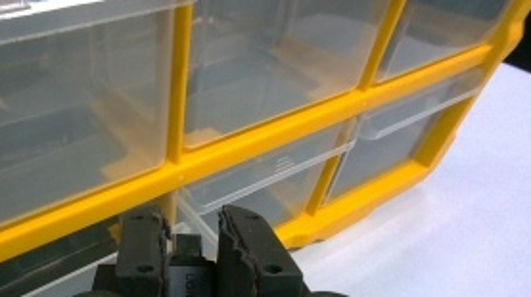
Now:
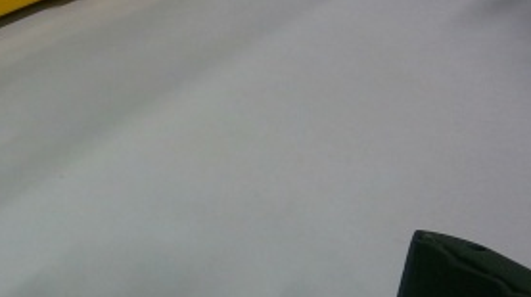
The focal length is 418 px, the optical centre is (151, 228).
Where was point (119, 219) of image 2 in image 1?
out of view
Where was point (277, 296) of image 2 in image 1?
out of view
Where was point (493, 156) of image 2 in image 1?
out of view
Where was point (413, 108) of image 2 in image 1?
out of view
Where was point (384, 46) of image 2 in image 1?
out of view
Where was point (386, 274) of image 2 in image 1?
out of view
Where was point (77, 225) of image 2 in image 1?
out of view
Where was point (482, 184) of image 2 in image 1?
out of view
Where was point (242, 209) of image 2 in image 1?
out of view
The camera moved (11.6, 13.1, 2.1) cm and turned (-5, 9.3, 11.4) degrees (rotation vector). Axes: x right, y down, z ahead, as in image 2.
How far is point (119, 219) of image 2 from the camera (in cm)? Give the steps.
In image 1: out of view, so can't triangulate
Depth by eye ≈ 17.7 cm
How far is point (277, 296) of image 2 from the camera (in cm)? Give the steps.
In image 1: out of view, so can't triangulate
Depth by eye ≈ 15.6 cm
